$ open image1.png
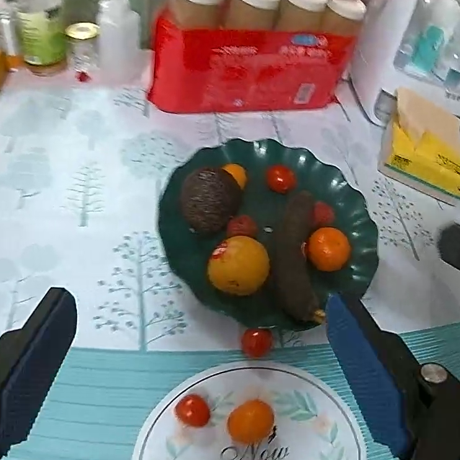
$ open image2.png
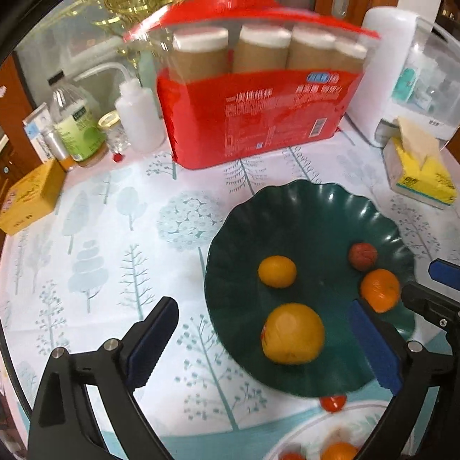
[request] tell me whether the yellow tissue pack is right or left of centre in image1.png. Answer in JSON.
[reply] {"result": "right"}
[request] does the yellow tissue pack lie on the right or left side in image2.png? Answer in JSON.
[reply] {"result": "right"}
